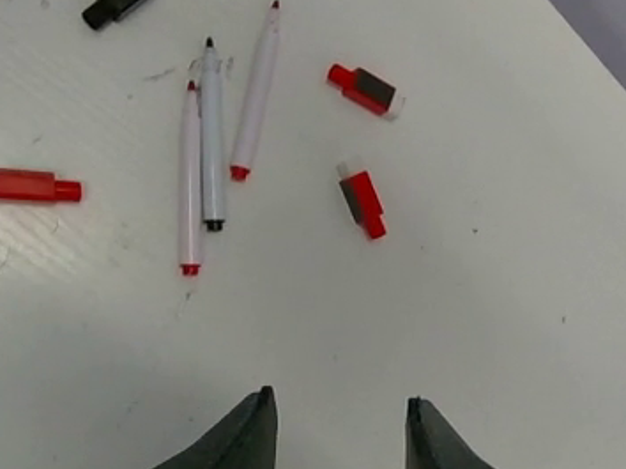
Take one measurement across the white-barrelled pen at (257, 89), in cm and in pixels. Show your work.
Actual span ≈ 8.9 cm
Opposite edges: (238, 178), (278, 0)
Apparent span = √((278 - 238)² + (178 - 0)²) = 182 px
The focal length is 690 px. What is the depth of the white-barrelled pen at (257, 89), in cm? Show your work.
Distance from the camera = focal length · actual span / apparent span = 690 · 8.9 / 182 = 33.7 cm
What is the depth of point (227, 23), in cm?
32.2
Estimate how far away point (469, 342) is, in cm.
39.2
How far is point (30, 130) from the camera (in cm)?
28.8
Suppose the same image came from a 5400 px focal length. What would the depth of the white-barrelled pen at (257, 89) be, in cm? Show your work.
Distance from the camera = focal length · actual span / apparent span = 5400 · 8.9 / 182 = 264.1 cm
